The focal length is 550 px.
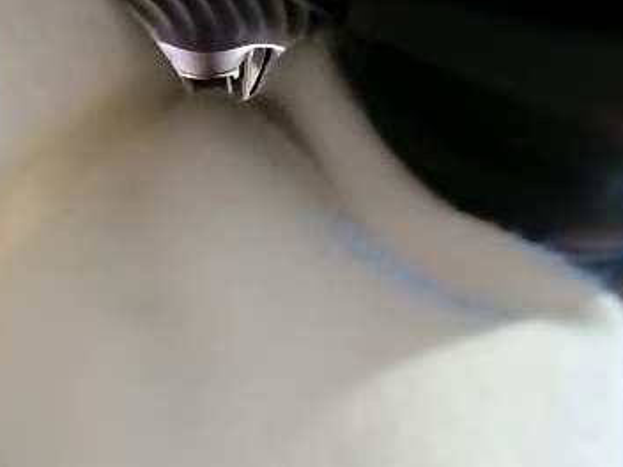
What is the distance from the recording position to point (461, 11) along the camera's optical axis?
0.051 metres

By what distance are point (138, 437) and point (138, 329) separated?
12mm

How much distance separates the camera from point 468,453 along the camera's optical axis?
59 millimetres

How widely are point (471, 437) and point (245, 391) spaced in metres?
0.026

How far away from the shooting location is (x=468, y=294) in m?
0.069

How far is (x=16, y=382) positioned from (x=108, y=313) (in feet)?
0.038

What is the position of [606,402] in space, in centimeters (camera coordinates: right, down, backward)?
(2.9, 1.7, -5.7)

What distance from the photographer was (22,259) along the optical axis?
0.058 metres

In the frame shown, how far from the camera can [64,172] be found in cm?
6.2

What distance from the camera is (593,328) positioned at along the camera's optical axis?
0.058 metres

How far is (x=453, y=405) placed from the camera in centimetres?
6.2

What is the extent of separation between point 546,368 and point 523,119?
0.084ft

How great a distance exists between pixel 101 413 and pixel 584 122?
54mm

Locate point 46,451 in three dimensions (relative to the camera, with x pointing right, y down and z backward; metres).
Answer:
(-0.025, 0.021, -0.048)

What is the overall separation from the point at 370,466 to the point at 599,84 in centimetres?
4.0

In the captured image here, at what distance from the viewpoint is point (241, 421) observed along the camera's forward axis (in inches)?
2.03

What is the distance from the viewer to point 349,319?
64 mm

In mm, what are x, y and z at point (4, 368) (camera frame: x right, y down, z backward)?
(-31, 13, -51)
